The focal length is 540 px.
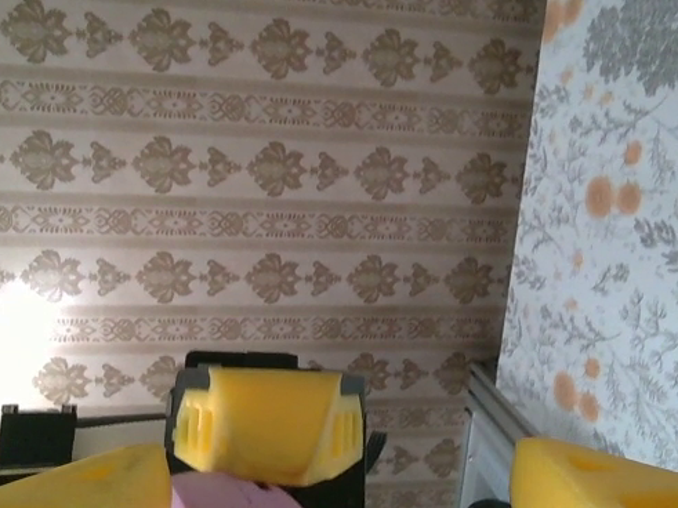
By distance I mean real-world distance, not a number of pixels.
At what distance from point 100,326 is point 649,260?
2.023ft

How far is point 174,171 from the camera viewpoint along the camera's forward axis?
2.138ft

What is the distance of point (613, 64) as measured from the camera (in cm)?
49.2

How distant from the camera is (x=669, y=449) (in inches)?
16.59

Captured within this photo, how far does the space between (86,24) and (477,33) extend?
0.461 meters

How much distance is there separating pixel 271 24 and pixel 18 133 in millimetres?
317

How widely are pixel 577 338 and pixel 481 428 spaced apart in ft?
0.874

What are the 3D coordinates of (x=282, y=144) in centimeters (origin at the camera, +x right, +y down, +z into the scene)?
(-7.0, -13.5, 66.6)

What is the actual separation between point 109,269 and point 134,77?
233mm

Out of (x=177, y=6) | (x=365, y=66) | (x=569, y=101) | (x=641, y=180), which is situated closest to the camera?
(x=641, y=180)

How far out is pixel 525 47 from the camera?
687 mm

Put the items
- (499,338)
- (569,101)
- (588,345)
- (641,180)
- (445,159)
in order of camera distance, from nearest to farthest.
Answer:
(641,180), (588,345), (569,101), (445,159), (499,338)

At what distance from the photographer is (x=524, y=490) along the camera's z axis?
0.089m

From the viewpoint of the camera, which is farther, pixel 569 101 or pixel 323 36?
pixel 323 36

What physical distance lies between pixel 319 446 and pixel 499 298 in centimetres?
69.6

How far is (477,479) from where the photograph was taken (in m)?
0.765

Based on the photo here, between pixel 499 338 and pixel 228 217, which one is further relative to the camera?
pixel 499 338

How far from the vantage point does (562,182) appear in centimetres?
57.0

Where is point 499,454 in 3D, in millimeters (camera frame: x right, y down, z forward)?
(206, 259, 691)

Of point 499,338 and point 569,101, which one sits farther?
point 499,338

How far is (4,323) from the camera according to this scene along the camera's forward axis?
661 mm

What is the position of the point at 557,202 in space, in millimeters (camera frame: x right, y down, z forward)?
(235, -56, 581)

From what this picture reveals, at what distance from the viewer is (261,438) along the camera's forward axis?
114 millimetres
